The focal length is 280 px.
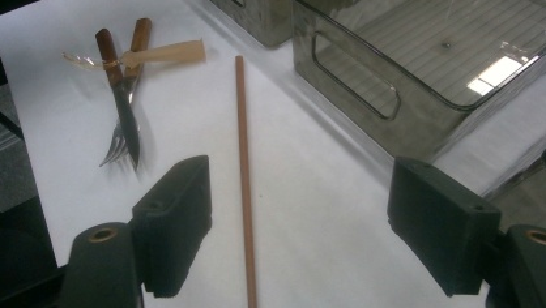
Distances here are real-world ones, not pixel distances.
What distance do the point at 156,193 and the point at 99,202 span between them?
18.4cm

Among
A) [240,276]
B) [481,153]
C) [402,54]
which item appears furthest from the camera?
[402,54]

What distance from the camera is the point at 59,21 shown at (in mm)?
354

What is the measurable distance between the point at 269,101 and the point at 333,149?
0.246 feet

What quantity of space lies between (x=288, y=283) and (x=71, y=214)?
0.17 metres

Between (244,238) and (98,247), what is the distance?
0.470 ft

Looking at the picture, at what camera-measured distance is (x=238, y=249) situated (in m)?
0.19

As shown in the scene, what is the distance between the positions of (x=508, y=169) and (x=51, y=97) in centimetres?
41.2

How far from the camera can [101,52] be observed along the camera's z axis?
1.010 feet

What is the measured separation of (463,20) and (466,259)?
0.31 metres

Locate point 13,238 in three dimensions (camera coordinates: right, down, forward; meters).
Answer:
(-0.247, 0.080, 0.270)

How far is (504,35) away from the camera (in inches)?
10.61

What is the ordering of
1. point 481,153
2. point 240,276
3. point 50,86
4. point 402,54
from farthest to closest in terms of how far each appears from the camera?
point 50,86 > point 402,54 > point 481,153 > point 240,276

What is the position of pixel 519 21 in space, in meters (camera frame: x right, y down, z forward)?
(0.242, -0.131, 0.277)

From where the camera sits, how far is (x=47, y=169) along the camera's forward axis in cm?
24.3

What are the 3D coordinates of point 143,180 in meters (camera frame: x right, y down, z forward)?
(-0.105, 0.022, 0.229)

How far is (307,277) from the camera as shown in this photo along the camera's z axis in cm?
18.1

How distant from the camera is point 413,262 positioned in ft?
0.59

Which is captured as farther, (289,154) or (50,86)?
(50,86)

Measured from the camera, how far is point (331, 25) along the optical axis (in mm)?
188

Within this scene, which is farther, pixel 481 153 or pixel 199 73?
pixel 199 73

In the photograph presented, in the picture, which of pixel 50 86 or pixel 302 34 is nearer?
pixel 302 34

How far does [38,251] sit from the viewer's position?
0.26 meters
